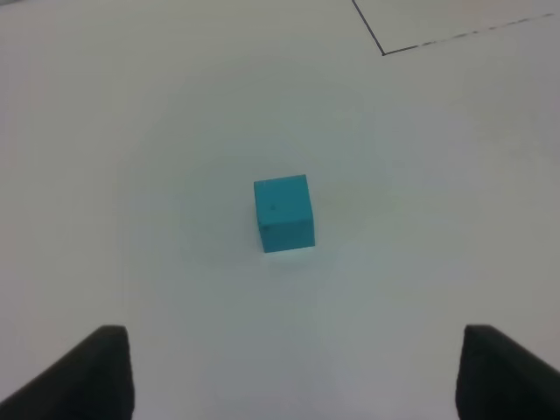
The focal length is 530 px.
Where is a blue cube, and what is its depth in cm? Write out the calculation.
Position in the image: (284, 213)
Edges: (279, 178), (289, 249)
Size in the image = √((289 - 279)² + (249 - 178)²) = 72 px
True size ≈ 5.2 cm
Distance from the camera = focal length · true size / size in the image = 530 · 5.2 / 72 = 38.3 cm
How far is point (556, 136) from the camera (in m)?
0.430
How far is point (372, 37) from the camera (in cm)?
51.8
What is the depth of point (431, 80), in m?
0.478
